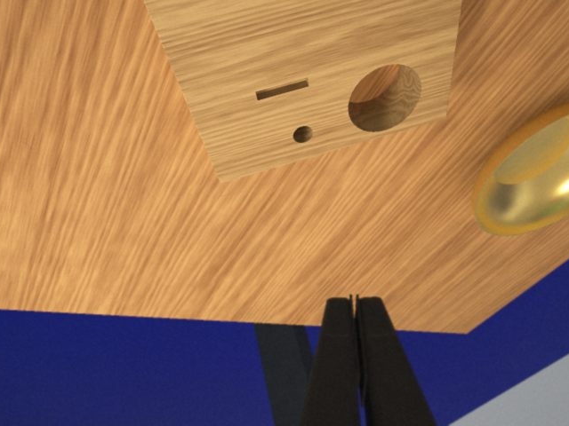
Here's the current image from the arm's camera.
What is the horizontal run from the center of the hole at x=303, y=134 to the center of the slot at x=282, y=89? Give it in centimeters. About 4.0 centimetres
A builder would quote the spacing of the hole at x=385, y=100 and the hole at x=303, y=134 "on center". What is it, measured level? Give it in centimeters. About 6.1 centimetres
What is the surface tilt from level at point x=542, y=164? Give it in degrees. About 0°
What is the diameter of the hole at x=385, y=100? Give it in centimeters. About 5.3 centimetres
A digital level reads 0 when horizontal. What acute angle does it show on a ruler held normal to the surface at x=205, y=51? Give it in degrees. About 90°
